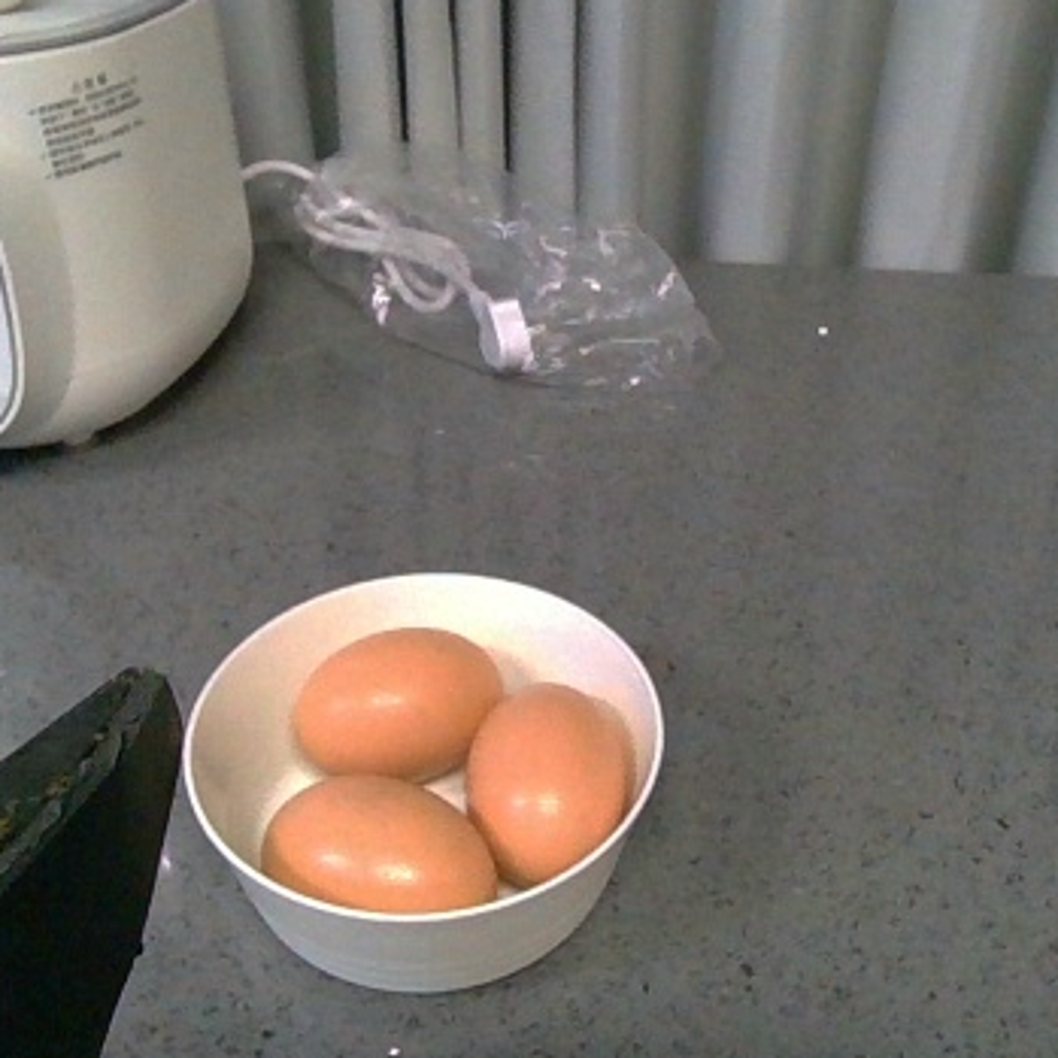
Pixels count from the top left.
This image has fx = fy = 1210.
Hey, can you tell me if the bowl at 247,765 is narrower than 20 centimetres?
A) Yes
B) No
A
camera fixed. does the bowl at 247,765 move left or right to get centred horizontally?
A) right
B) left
A
